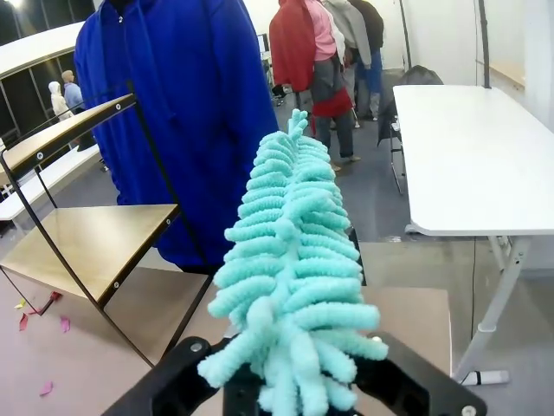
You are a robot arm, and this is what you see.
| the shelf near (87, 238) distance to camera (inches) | 17.3 |
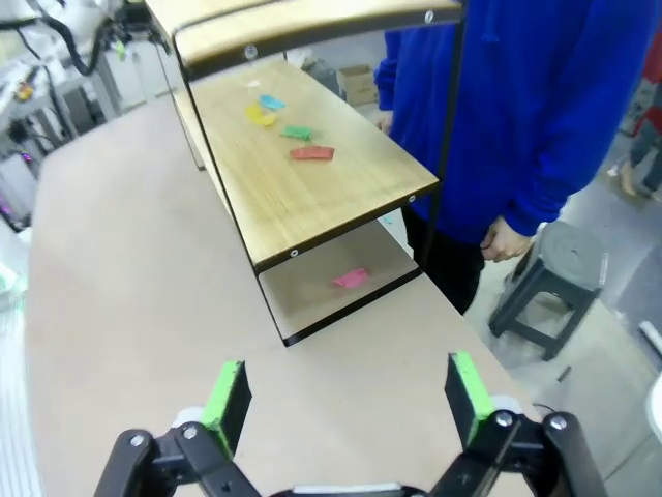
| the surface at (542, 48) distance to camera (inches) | 14.7 |
